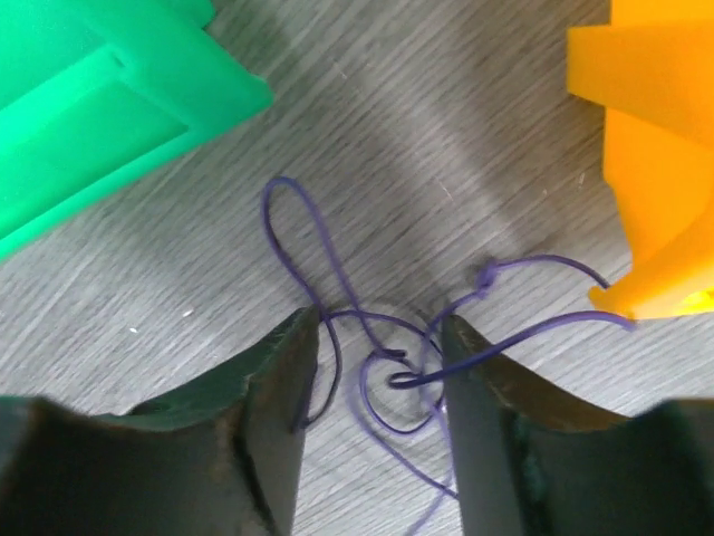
the spot at pixel (374,159) z-depth (mm) ... 132
estimated 3D distance, the spot at pixel (242,355) to the spot at pixel (189,79) (mm) ... 56
camera range gap the spot at pixel (309,193) over the spot at pixel (189,79) (mm) ... 52
the spot at pixel (368,40) distance from viewpoint (mm) ... 120
estimated depth of the spot at pixel (242,355) (mm) ... 107
the spot at pixel (634,49) distance from the spot at pixel (374,159) (mm) ... 71
camera-to-spot at pixel (512,459) distance (mm) ... 68
the spot at pixel (634,49) camera distance (mm) ... 73
